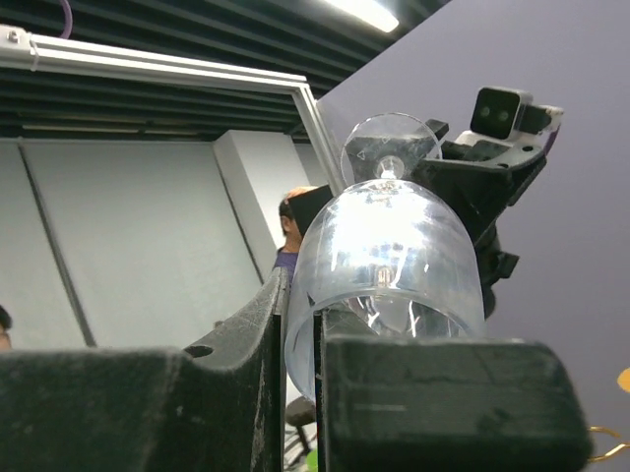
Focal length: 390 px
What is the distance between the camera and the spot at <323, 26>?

Looks like 2.808m.

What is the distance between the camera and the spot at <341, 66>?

Looks like 3.376m.

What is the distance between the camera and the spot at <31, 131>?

Looks like 2.630m.

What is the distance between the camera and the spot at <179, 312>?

Looks like 3.008m.

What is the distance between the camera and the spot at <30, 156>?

Looks like 2.624m.

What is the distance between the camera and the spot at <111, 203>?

Looks like 2.911m.

